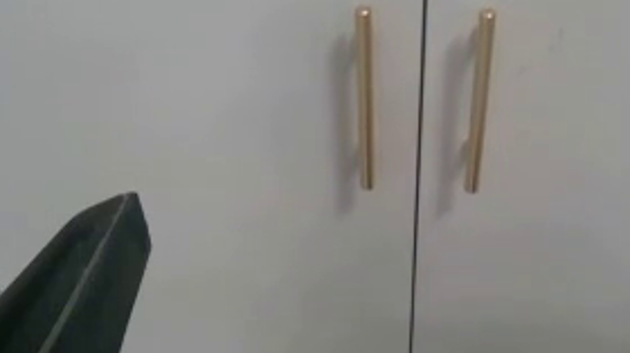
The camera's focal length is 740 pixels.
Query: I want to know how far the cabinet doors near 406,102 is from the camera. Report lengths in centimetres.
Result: around 56 centimetres
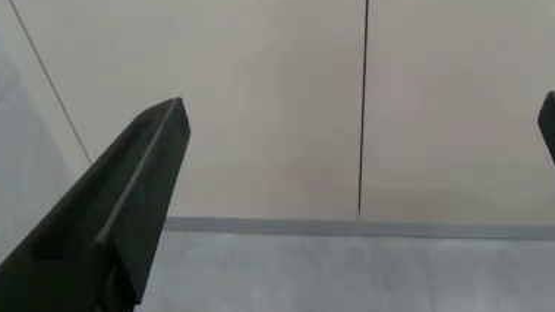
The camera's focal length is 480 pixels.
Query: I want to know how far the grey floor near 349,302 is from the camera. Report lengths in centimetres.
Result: around 79 centimetres
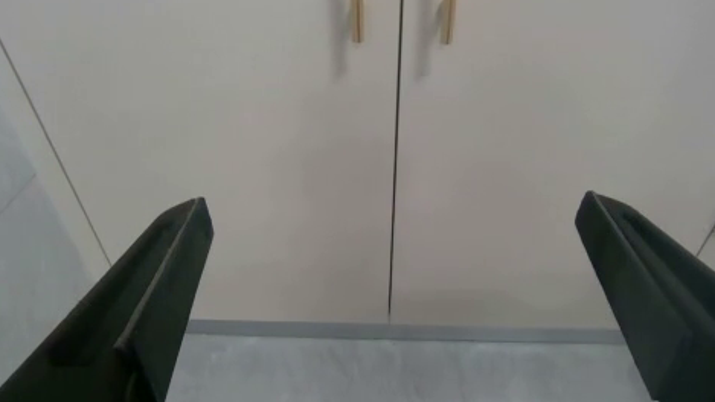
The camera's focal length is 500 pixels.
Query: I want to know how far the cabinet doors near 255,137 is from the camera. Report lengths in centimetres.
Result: around 57 centimetres
